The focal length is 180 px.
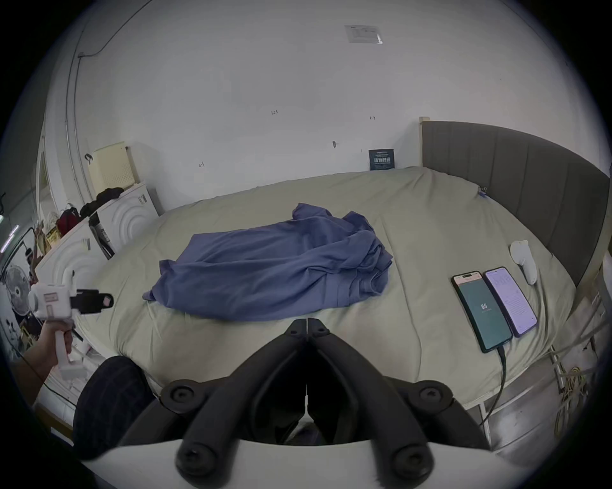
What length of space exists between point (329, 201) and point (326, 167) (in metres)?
0.595

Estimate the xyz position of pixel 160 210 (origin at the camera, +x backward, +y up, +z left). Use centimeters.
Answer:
(-139.8, 33.9, 143.8)

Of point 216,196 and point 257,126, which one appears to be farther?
point 216,196

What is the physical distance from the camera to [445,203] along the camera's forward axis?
485 millimetres

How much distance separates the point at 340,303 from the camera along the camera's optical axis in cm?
28.5

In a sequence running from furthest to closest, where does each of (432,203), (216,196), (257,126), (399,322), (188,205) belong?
1. (216,196)
2. (188,205)
3. (257,126)
4. (432,203)
5. (399,322)

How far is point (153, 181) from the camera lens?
1228mm

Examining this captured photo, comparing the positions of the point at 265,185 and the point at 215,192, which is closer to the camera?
the point at 265,185

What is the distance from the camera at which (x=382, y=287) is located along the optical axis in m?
0.290

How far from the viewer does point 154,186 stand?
1.259m

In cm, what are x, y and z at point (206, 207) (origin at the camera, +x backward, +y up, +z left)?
(-99.1, 23.0, 61.4)

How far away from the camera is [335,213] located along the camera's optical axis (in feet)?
1.855

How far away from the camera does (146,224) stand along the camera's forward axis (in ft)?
3.732

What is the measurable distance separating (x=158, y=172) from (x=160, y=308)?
1.510 meters

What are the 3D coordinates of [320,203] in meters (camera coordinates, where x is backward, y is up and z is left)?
(-0.659, 0.152, -0.055)

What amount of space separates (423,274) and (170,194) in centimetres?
184.3

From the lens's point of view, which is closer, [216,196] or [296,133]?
[296,133]

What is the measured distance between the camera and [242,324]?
288 millimetres

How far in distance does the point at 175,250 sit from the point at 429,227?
0.848 metres

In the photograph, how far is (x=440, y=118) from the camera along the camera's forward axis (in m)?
0.821

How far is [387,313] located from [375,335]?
4.6cm

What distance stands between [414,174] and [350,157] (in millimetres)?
462

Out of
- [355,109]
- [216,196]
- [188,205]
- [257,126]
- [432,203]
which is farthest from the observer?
[216,196]
